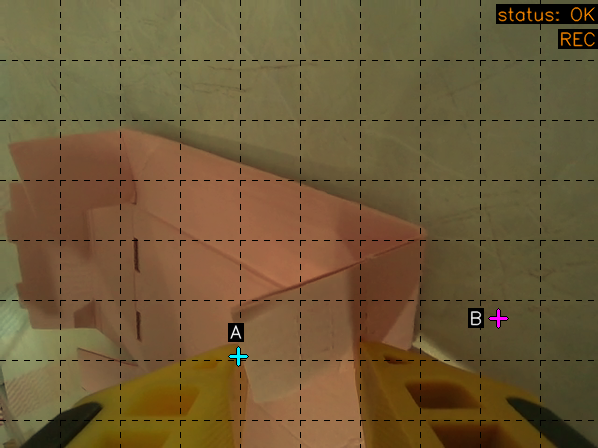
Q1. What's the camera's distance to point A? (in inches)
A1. 3.3 inches

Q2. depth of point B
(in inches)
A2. 3.3 inches

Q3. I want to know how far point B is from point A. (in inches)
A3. 2.4 inches

